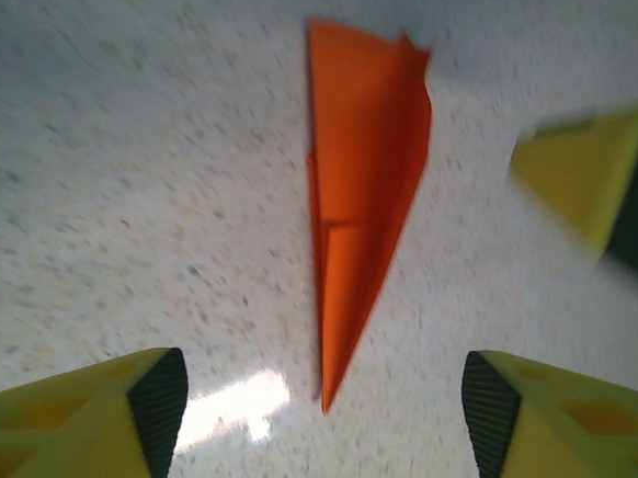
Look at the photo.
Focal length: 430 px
Projected onto the approach axis, the distance from the fingertips to the paper plane at pixel [364, 171] comes to 149 mm.
The left/right displacement of the paper plane at pixel [364, 171] relative to the tool tip is 21 mm right.
